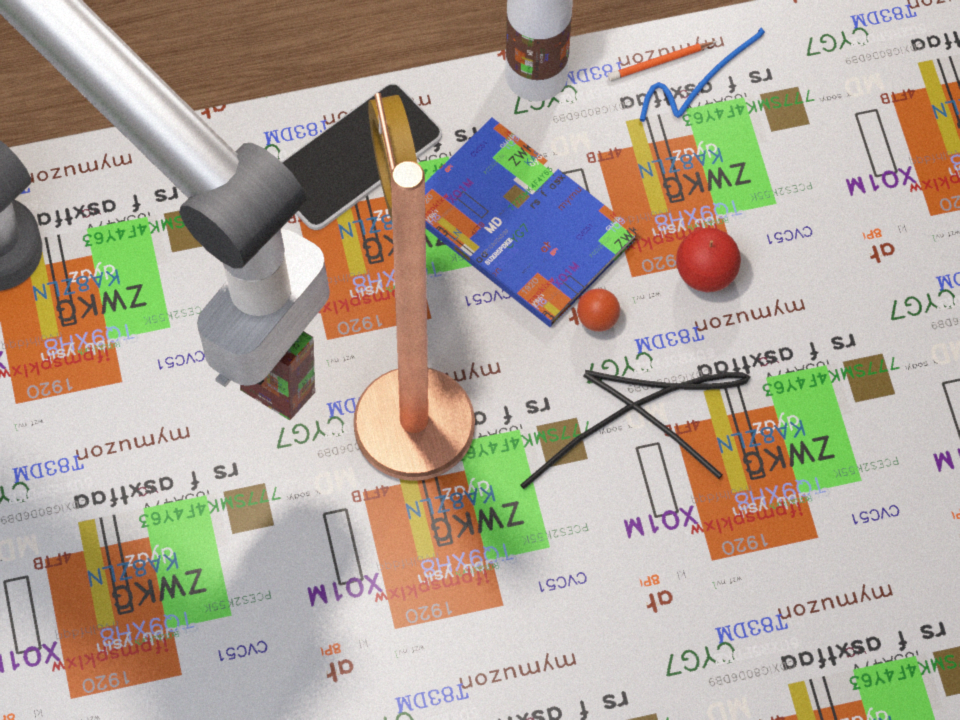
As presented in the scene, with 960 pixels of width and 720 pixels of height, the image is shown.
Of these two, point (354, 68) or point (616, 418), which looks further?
point (354, 68)

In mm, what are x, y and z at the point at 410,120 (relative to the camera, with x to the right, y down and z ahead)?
(-66, -227, 2977)

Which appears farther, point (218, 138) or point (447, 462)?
point (447, 462)

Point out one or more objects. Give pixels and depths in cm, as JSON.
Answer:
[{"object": "ball", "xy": [598, 310], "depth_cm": 286.2}]

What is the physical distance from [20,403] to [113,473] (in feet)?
0.37

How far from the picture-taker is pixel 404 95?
298.9cm

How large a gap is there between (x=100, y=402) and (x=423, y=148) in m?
0.39

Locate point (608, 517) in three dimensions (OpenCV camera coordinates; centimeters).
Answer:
(11.5, 14.1, 281.6)

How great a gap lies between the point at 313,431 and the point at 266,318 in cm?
39.2

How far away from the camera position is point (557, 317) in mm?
2899

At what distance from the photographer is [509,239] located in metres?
2.92

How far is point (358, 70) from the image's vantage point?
371.5 cm

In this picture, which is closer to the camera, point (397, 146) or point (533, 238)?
point (397, 146)

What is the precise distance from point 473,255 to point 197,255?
0.844ft

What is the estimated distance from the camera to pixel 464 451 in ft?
9.29

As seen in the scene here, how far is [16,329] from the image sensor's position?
2.89m

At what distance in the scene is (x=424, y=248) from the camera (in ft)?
8.27

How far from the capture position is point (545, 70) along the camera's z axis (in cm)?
294.6
